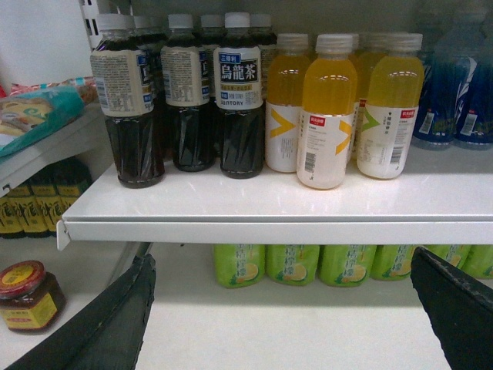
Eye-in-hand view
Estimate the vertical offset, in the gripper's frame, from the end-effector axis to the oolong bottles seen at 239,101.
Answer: Move 0.030 meters down.
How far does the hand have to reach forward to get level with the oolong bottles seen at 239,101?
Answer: 0.323 meters forward.
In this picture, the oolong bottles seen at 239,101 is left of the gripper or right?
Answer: From what I can see, left.
